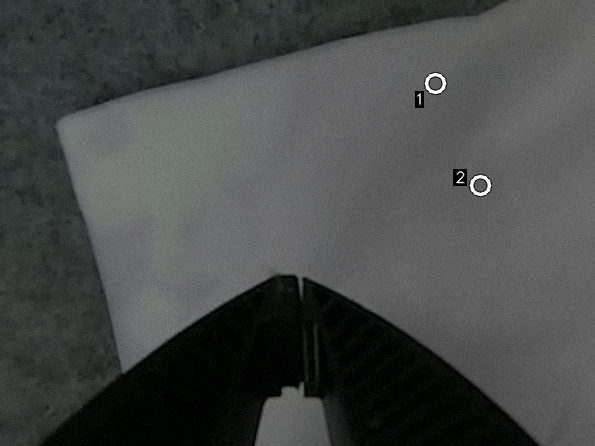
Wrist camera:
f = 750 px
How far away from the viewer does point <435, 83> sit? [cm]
17.0cm

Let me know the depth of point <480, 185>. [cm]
17.2cm

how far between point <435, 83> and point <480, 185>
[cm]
2.6cm

